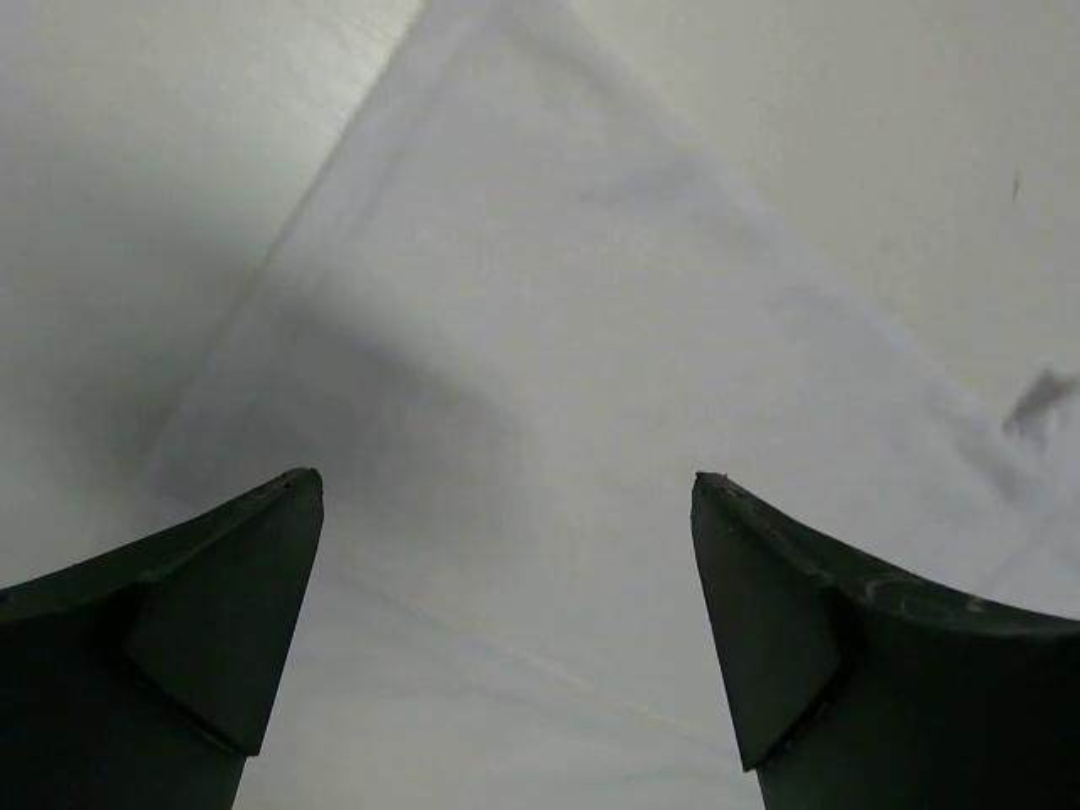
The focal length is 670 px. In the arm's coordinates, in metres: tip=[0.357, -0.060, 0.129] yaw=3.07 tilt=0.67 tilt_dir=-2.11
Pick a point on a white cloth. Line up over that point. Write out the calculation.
White cloth: at (523, 316)
Where the gripper would land: (413, 371)
Offset right in the image ≈ 0.045 m
Offset up in the image ≈ 0.019 m
Image right, in the arm's axes = (cos(yaw), sin(yaw)) = (cos(3.07), sin(3.07)) = (-0.997, 0.072)
Image up, in the arm's axes = (-sin(yaw), cos(yaw)) = (-0.072, -0.997)
Move = offset right * image right + offset up * image up = 0.045 * (-0.997, 0.072) + 0.019 * (-0.072, -0.997) = (-0.046, -0.016) m
Goal = tip + move = (0.357, -0.060) + (-0.046, -0.016) = (0.311, -0.076) m
Distance to move = sqrt((-0.046)^2 + (-0.016)^2) = 0.049 m
Lined up already (within 0.02 m)? 0.049 >= 0.02, so no
